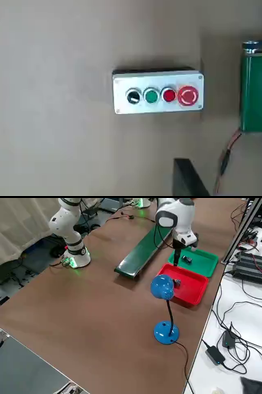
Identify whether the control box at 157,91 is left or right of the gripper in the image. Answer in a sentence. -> For alignment with the control box at 157,91, the direction of travel is right.
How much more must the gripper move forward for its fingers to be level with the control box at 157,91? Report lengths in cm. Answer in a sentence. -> Only counting the approach direction, the control box at 157,91 is forward of the fingertip plane by 42.7 cm.
